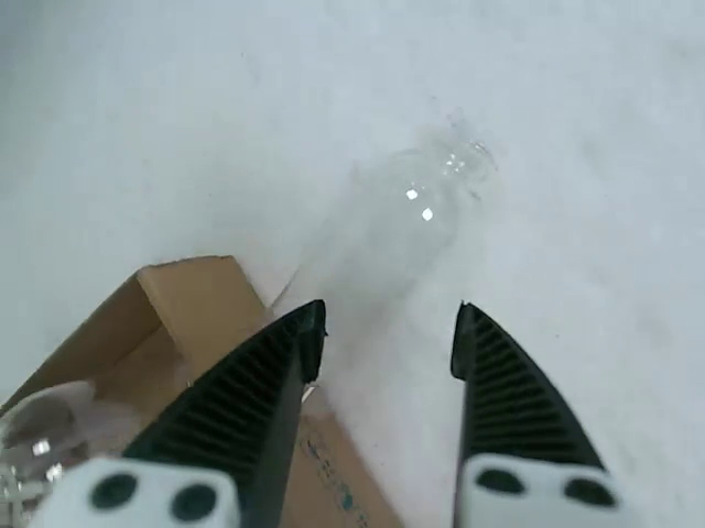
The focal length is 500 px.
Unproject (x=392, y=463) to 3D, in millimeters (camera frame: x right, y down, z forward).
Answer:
(12, 81, 202)

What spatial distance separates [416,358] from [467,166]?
0.076m

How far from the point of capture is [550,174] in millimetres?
170

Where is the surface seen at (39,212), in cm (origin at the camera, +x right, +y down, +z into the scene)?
(-17.5, -2.8, 26.9)

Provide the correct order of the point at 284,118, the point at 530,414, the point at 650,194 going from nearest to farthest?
the point at 530,414
the point at 650,194
the point at 284,118

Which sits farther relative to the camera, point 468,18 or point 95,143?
point 95,143

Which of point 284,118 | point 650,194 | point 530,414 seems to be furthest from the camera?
point 284,118

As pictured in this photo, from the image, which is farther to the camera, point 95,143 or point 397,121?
point 95,143

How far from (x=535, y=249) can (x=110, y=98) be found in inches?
8.16

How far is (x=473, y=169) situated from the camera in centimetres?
18.0

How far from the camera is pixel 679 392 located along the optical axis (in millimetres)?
162

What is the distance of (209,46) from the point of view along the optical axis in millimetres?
214

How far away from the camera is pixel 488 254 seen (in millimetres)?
181

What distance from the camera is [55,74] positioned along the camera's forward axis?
0.827 ft

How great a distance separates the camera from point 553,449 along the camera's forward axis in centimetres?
8.5

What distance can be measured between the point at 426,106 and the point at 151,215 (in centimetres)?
14.0

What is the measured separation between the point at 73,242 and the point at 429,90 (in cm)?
20.0

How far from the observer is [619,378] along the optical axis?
6.62 inches

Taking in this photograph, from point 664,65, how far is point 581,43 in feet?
0.086

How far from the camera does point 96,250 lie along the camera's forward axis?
0.836 ft

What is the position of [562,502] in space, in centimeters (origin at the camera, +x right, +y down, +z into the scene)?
(2.8, 3.4, 7.1)

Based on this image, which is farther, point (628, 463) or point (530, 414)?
point (628, 463)

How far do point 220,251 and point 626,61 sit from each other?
0.173 m
